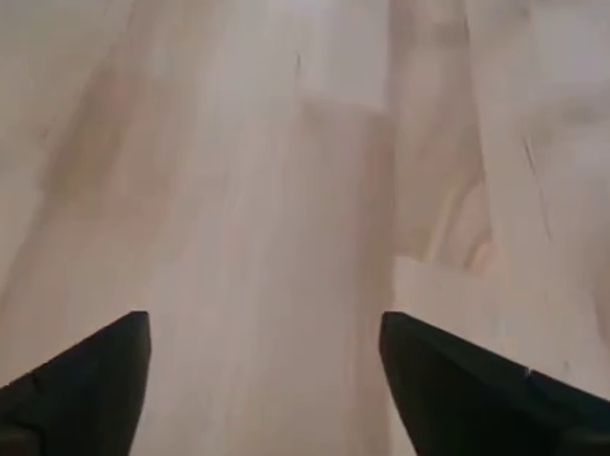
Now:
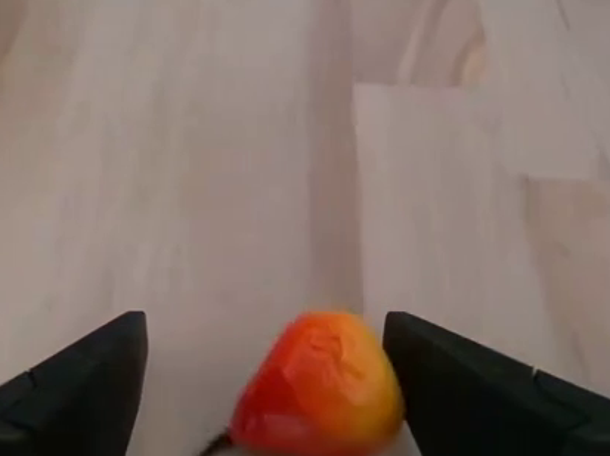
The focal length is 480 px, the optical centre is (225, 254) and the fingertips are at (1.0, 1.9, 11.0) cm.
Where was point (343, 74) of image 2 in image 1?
[386, 243]
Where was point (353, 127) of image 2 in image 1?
[392, 291]
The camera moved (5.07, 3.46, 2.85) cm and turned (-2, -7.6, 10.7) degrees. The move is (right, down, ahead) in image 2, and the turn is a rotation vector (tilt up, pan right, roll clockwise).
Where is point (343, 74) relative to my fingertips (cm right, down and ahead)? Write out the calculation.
In image 1: (386, 243)
Lens distortion: small
Without the rotation = (386, 243) rotated by (2, 7.6, -10.7) degrees = (454, 188)
Shift in y = 188 - 74 = 114 px
Pixels from centre = 188 - 254 = -66 px
Depth = (focal length · move down - pixels from centre · move ahead) / shift = (480 · 3.46 - (-66) · 2.85) / 114 = (1660.8 - (-188.1)) / 114 = 1848.9 / 114 = 16.2 cm
Right of the camera = (x - centre x) · depth / focal length = (343 - 225) · 16.2 / 480 = 4.0 cm
Down from the camera = (y - centre y) · depth / focal length = (74 - 254) · 16.2 / 480 = -6.1 cm
Offset = (right, down, depth) - fingertips = (4.0, -6.1, 16.2) - (1.0, 1.9, 11.0) = (3.0, -8.0, 5.2) cm
Would closing now pinch that exact spot? no
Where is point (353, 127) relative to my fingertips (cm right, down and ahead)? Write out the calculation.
In image 1: (392, 291)
Lens distortion: small
Without the rotation = (392, 291) rotated by (2, 7.6, -10.7) degrees = (469, 236)
Shift in x = 469 - 353 = 116 px
Pixels from centre = 469 - 225 = 244 px
Depth = (focal length · move right - pixels from centre · move ahead) / shift = (480 · 5.07 - 244 · 2.85) / 116 = (2433.6 - 695.4) / 116 = 1738.2 / 116 = 15.0 cm
Right of the camera = (x - centre x) · depth / focal length = (353 - 225) · 15.0 / 480 = 4.0 cm
Down from the camera = (y - centre y) · depth / focal length = (127 - 254) · 15.0 / 480 = -4.0 cm
Offset = (right, down, depth) - fingertips = (4.0, -4.0, 15.0) - (1.0, 1.9, 11.0) = (3.0, -5.9, 4.0) cm
Would closing now pinch that exact spot? no
